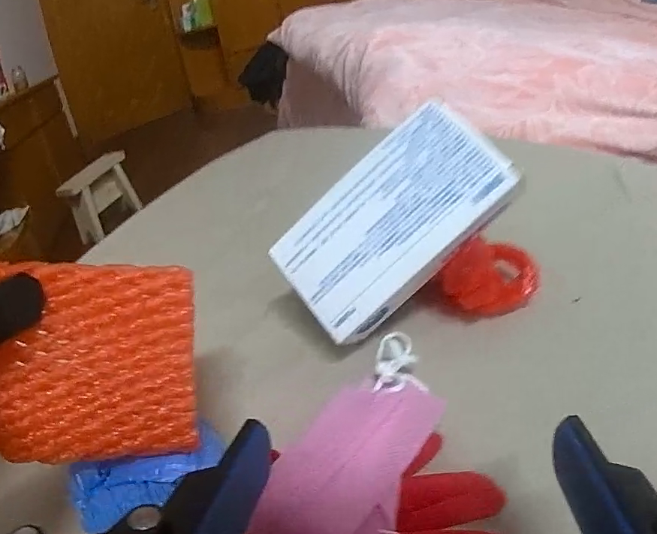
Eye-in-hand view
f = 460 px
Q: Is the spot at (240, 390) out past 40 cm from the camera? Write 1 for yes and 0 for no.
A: 0
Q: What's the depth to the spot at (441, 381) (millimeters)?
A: about 186 mm
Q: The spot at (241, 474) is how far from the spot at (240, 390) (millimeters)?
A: about 121 mm
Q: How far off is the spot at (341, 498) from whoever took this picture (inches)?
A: about 4.6 in
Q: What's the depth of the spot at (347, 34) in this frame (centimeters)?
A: about 78.3 cm
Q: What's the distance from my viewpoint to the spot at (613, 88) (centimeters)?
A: about 53.1 cm
